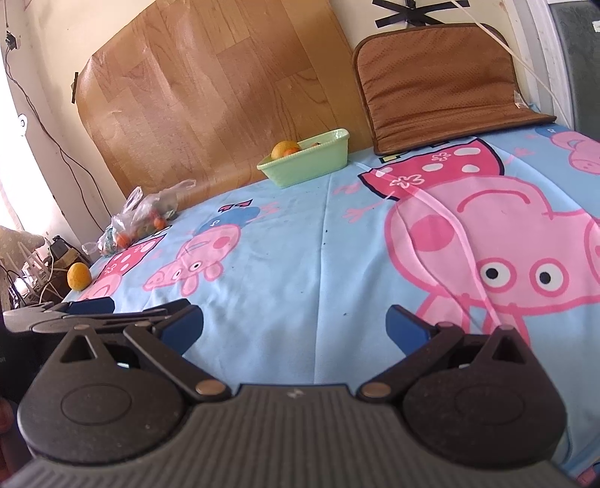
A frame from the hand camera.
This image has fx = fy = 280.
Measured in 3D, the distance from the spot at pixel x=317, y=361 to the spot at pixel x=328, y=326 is 0.028 metres.
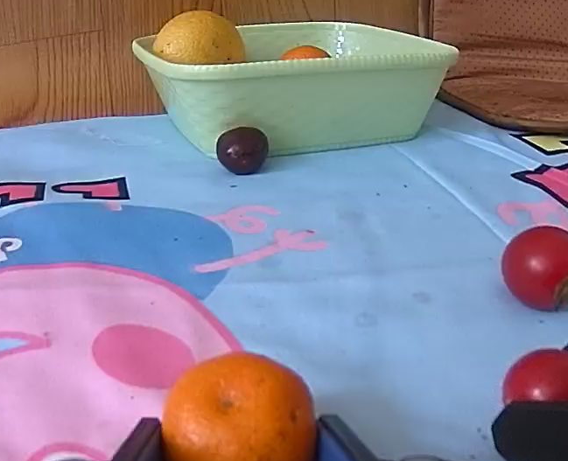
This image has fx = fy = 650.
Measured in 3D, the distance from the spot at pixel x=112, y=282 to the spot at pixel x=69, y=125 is 0.203 metres.
